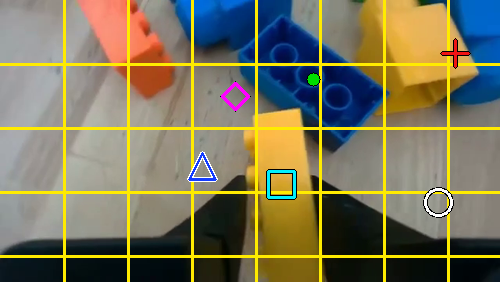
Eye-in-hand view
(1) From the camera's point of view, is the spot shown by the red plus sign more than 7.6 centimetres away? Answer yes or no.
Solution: Yes.
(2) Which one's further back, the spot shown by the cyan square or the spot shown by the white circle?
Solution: The spot shown by the white circle.
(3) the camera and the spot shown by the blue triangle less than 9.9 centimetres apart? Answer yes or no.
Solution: No.
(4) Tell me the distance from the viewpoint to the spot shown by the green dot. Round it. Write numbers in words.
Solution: Twelve centimetres.
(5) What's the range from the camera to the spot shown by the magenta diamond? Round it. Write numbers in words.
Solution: Fourteen centimetres.
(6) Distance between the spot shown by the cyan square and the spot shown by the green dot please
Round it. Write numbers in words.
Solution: Six centimetres.
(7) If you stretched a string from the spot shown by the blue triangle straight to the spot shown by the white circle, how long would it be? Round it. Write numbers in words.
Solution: Eleven centimetres.
